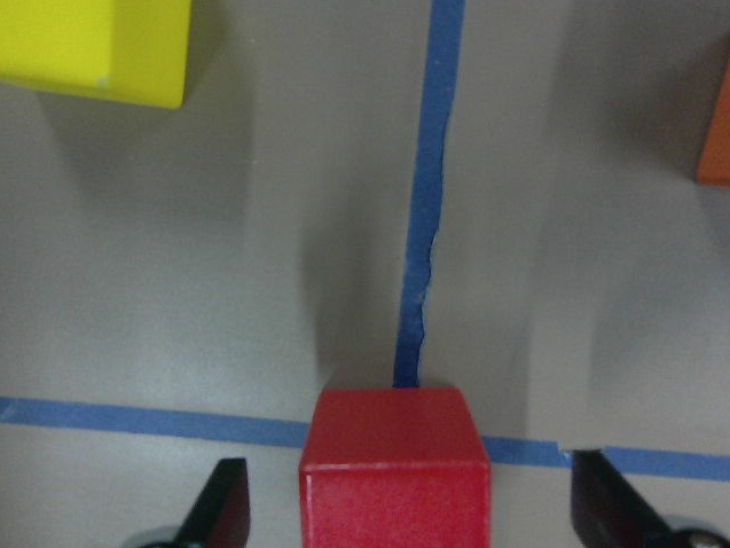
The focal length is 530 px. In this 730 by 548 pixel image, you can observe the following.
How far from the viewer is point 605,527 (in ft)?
0.41

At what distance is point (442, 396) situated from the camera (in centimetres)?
17.2

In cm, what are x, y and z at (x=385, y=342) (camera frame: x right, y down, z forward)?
(0.7, 2.3, 17.7)

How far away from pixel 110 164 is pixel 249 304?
0.06 metres

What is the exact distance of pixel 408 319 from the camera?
0.18m

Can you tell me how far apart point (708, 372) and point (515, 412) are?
66mm

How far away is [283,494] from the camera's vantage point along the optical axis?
0.616 feet

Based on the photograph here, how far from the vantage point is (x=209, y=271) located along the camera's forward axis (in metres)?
0.17

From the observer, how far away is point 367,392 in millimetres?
177

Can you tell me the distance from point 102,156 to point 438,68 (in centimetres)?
10.8

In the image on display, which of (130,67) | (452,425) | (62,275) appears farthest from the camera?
(62,275)

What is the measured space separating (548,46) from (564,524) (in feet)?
0.53

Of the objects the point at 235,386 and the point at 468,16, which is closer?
the point at 468,16

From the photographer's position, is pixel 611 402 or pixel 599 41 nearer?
pixel 599 41

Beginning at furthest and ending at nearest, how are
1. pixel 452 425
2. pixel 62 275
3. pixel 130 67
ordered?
pixel 62 275 → pixel 452 425 → pixel 130 67

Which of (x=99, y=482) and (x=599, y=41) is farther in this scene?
(x=99, y=482)

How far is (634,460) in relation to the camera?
0.18m

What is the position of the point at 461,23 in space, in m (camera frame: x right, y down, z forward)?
(0.029, -0.075, 0.158)

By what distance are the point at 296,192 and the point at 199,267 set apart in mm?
40

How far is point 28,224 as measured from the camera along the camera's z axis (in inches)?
6.78

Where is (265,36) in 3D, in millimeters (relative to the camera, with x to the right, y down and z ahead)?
(-30, -71, 160)

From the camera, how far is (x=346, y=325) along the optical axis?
0.579 ft

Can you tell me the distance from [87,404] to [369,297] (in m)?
0.10
